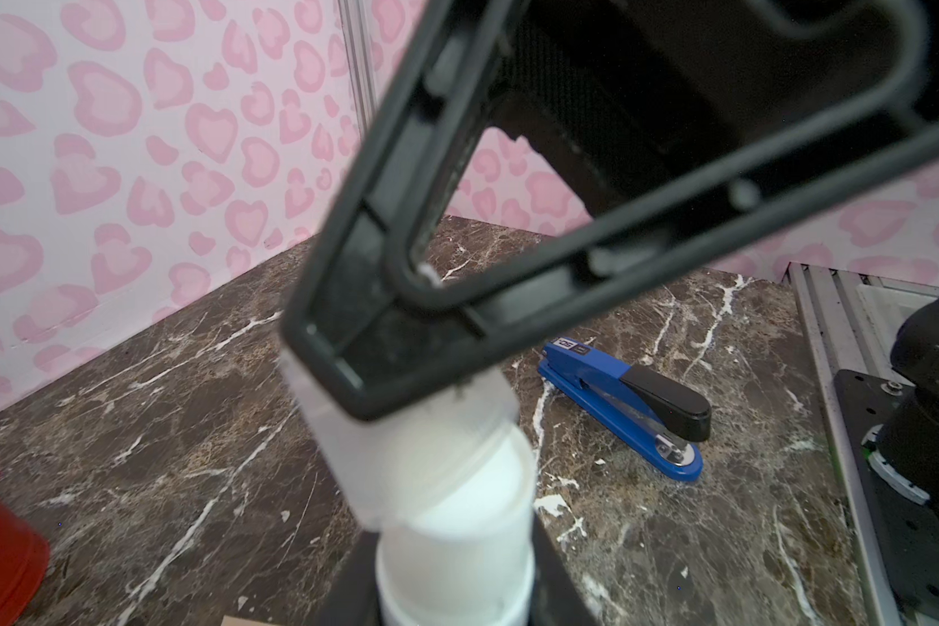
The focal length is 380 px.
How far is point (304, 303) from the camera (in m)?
0.04
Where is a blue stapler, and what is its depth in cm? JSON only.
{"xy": [648, 408], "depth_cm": 29.6}
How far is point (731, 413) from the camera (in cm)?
33.9
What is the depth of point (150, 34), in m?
0.46
